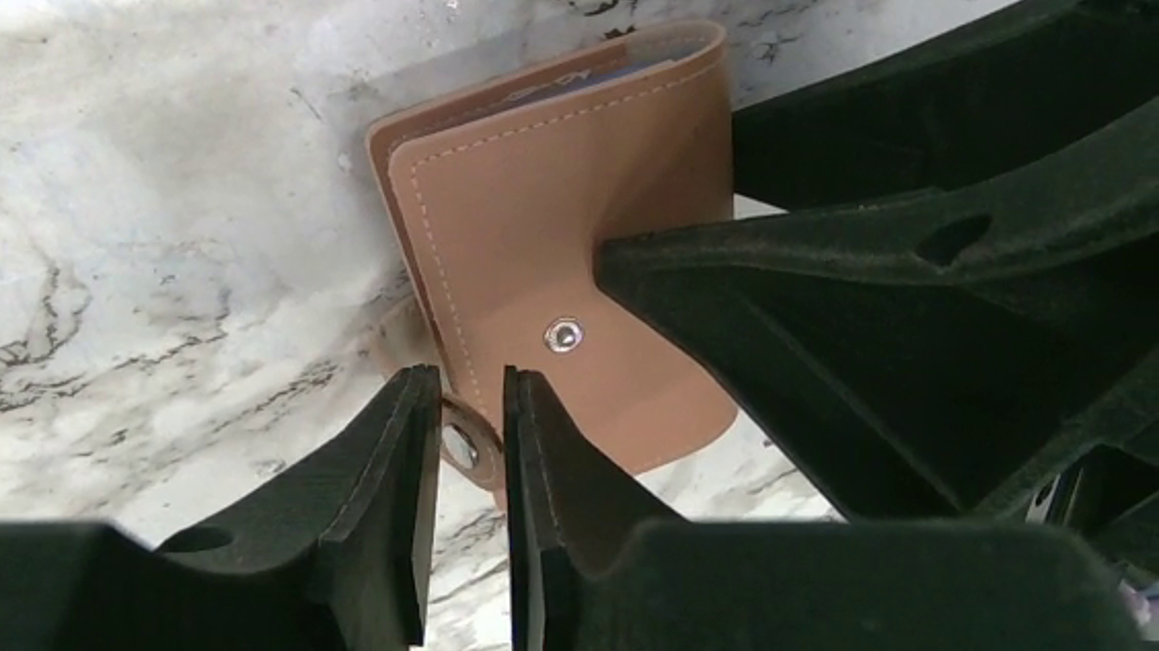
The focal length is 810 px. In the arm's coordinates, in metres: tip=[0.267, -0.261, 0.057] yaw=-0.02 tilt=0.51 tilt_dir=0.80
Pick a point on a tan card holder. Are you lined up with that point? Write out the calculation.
Tan card holder: pixel (590, 146)
Going straight down, the gripper lands at: (437, 328)
Error right in the picture ≈ 0.030 m
Error up in the picture ≈ 0.038 m
Picture right, in the arm's axes = (cos(yaw), sin(yaw)) = (cos(-0.02), sin(-0.02)) = (1.000, -0.020)
Picture up, in the arm's axes = (-sin(yaw), cos(yaw)) = (0.020, 1.000)
Move = error right × picture right + error up × picture up = 0.030 × (1.000, -0.020) + 0.038 × (0.020, 1.000) = (0.031, 0.037) m
Target = tip + move = (0.267, -0.261) + (0.031, 0.037) = (0.298, -0.224) m
Length of the move = √(0.031² + 0.037²) = 0.048 m
Lined up (within 0.02 m)? 0.048 ≥ 0.02, so no
